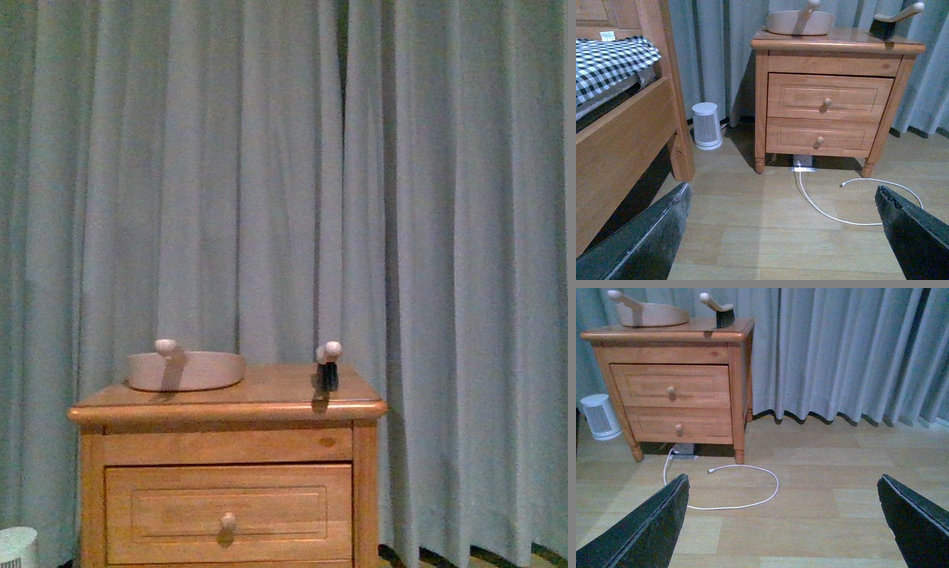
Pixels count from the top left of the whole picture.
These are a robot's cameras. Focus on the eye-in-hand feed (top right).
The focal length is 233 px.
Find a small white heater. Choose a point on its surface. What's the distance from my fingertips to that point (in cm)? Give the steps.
Where the fingertips would meet: at (782, 192), depth ≈ 10.2 cm
Small white heater: at (706, 125), depth ≈ 101.9 cm
Ahead = object depth − fingertip depth = 101.9 − 10.2 = 91.7 cm
Right of the fingertips ≈ -25.4 cm
Down from the fingertips ≈ -9.9 cm
Total distance = √(ahead² + right² + down²) = √(91.7² + (-25.4)² + (-9.9)²) = 95.7 cm
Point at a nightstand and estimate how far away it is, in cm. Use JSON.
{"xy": [827, 99], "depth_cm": 73.8}
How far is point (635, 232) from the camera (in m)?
0.069
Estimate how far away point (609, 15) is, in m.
0.618
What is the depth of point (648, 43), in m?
0.611
